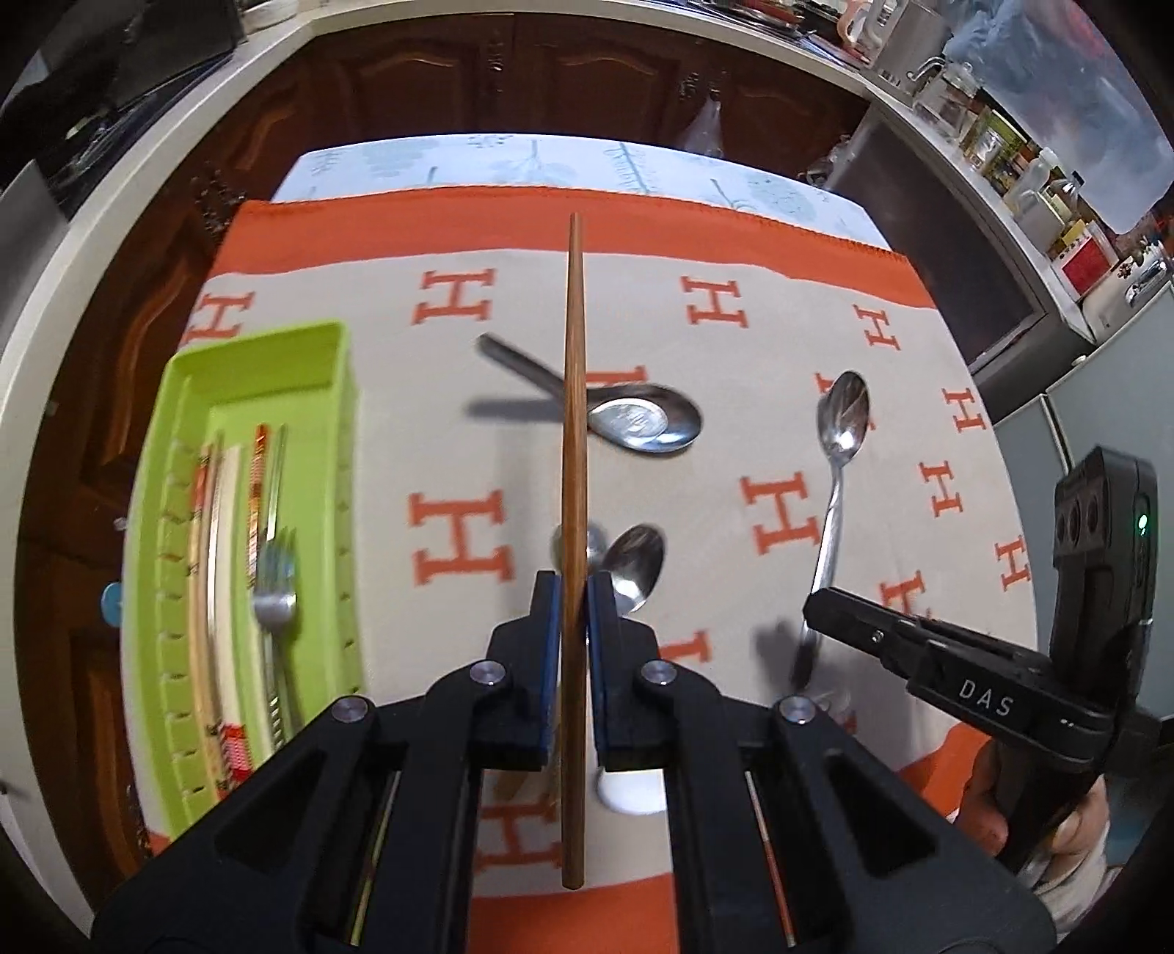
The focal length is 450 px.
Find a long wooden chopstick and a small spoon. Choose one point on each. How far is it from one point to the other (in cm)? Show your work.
Long wooden chopstick: at (573, 382), depth ≈ 14.7 cm
Small spoon: at (637, 566), depth ≈ 20.5 cm
Gap in the image plane ≈ 7.9 cm
Depth gap = 20.5 - 14.7 = 5.8 cm
Distance = √(gap in the image plane² + depth gap²) = √(7.9² + 5.8²) = 9.8 cm
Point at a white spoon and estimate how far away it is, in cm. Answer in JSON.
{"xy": [633, 798], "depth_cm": 16.5}
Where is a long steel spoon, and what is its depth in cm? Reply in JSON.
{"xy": [842, 430], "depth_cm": 25.1}
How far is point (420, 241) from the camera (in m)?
0.275
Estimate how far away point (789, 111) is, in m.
0.654
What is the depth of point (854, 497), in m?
0.250
